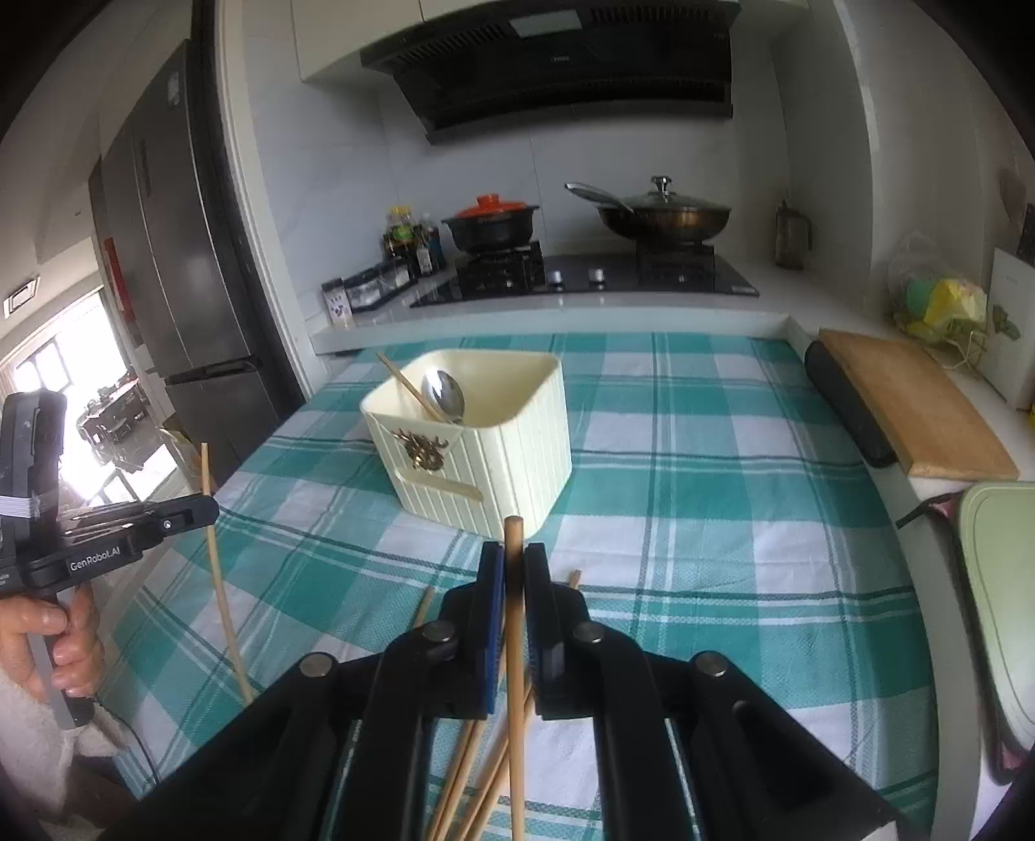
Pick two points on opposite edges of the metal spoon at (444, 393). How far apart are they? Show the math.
Actual size: about 6.0 cm
Edges: (425, 373), (463, 413)
Size in pixels = sqrt((463 - 425)^2 + (413 - 373)^2) = 55 px
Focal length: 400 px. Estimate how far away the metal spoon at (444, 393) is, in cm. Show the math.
Distance = focal length * actual size / size in pixels = 400 * 6.0 / 55 = 43.6 cm
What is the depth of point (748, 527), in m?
0.307
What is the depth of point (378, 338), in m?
0.816
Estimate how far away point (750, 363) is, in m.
0.529
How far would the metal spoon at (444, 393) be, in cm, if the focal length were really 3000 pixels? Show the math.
Distance = focal length * actual size / size in pixels = 3000 * 6.0 / 55 = 327.3 cm
